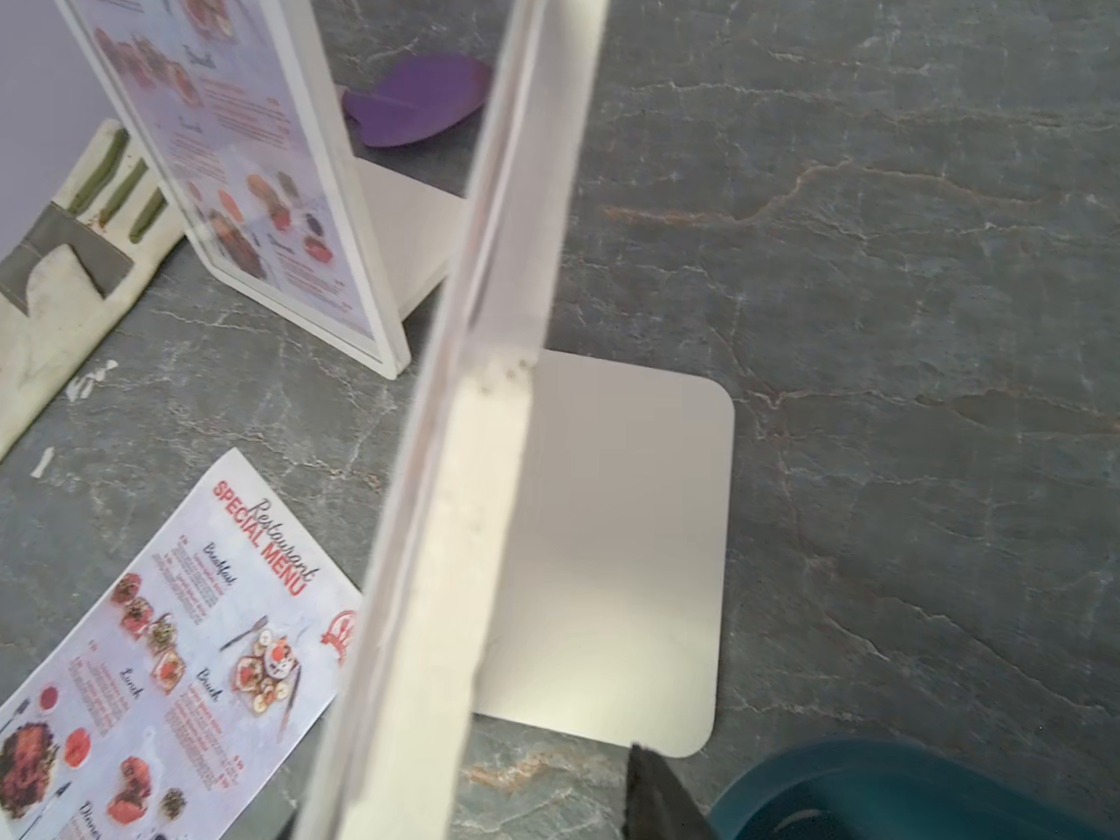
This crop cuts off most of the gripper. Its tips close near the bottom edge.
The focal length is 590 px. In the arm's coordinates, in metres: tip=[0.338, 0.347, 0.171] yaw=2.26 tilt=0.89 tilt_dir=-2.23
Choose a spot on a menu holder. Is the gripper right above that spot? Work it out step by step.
Menu holder: pixel (326, 236)
Spot straight below the gripper: (494, 791)
Error right in the picture ≈ -0.094 m
Error up in the picture ≈ 0.188 m
Picture right, in the arm's axes = (cos(yaw), sin(yaw)) = (cos(2.26), sin(2.26)) = (-0.636, 0.772)
Picture up, in the arm's axes = (-sin(yaw), cos(yaw)) = (-0.772, -0.636)
Move = error right × picture right + error up × picture up = -0.094 × (-0.636, 0.772) + 0.188 × (-0.772, -0.636) = (-0.085, -0.192) m
Target = tip + move = (0.338, 0.347) + (-0.085, -0.192) = (0.253, 0.155) m
Distance to move = √((-0.085)² + (-0.192)²) = 0.210 m
Lined up (within 0.02 m)? 0.210 ≥ 0.02, so no
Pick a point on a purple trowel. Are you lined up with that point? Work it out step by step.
Purple trowel: pixel (431, 90)
Spot straight below the gripper: (494, 791)
Error right in the picture ≈ -0.080 m
Error up in the picture ≈ 0.352 m
Picture right, in the arm's axes = (cos(yaw), sin(yaw)) = (cos(2.26), sin(2.26)) = (-0.636, 0.772)
Picture up, in the arm's axes = (-sin(yaw), cos(yaw)) = (-0.772, -0.636)
Move = error right × picture right + error up × picture up = -0.080 × (-0.636, 0.772) + 0.352 × (-0.772, -0.636) = (-0.221, -0.286) m
Target = tip + move = (0.338, 0.347) + (-0.221, -0.286) = (0.117, 0.061) m
Distance to move = √((-0.221)² + (-0.286)²) = 0.361 m
Lined up (within 0.02 m)? 0.361 ≥ 0.02, so no
